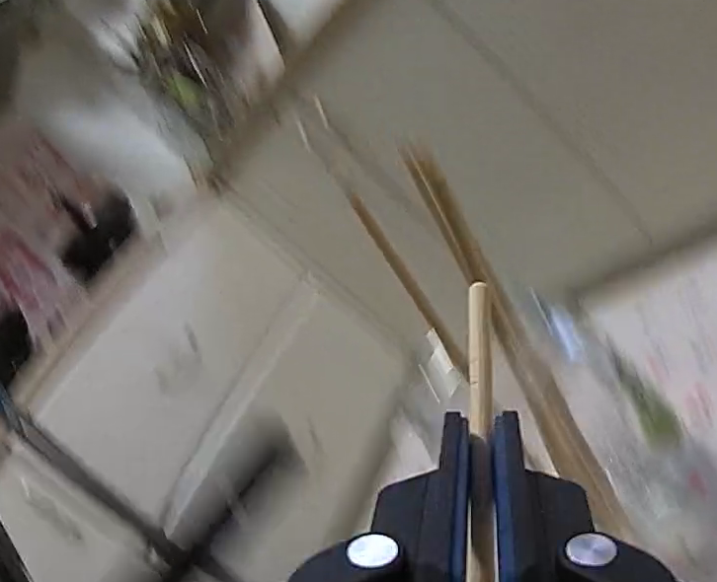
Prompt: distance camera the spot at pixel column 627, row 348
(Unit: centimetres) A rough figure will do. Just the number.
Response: 33

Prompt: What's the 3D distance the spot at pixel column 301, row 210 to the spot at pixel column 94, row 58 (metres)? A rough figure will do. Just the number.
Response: 1.16

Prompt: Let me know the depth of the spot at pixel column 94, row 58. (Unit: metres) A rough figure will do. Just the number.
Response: 1.90

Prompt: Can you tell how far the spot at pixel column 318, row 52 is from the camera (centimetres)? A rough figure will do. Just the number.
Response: 107

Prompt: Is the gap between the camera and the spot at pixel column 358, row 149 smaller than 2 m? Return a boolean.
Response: true

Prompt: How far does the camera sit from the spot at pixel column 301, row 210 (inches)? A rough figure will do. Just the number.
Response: 55

